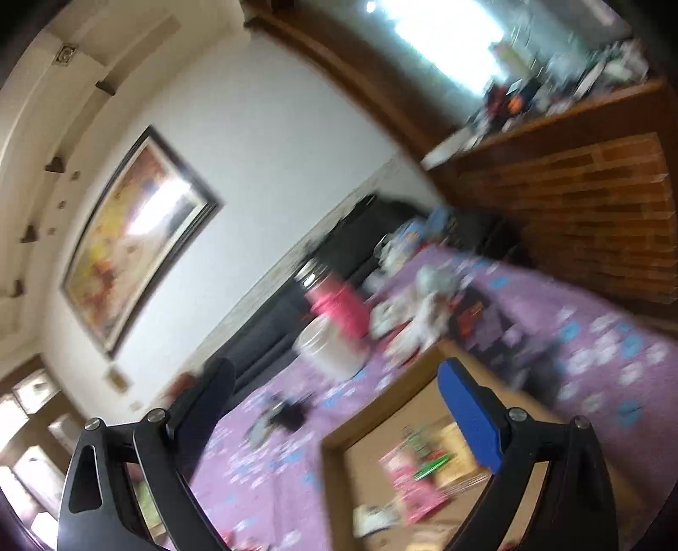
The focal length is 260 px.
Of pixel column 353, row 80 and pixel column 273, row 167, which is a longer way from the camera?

pixel column 273, row 167

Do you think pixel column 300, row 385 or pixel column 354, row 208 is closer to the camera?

pixel column 300, row 385

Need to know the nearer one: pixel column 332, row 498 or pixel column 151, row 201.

pixel column 332, row 498

